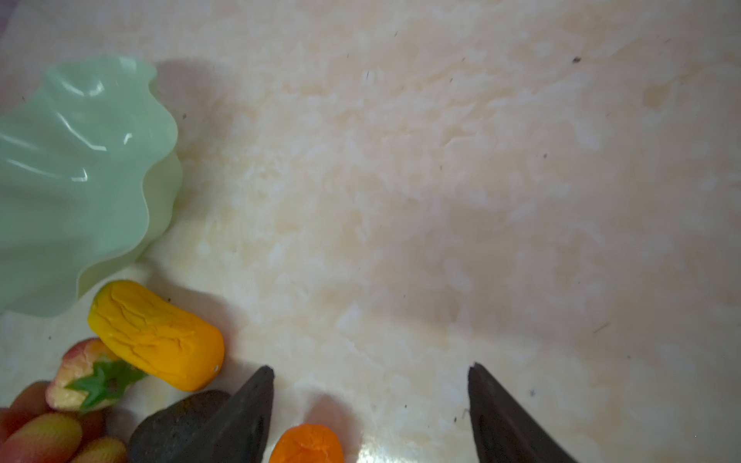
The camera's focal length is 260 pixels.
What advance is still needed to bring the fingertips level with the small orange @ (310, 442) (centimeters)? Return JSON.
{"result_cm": 3}
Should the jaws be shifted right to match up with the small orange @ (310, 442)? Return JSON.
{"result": false}
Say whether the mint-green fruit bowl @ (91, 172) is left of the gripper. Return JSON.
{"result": true}
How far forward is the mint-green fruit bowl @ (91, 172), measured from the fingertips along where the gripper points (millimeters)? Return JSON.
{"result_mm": 221}
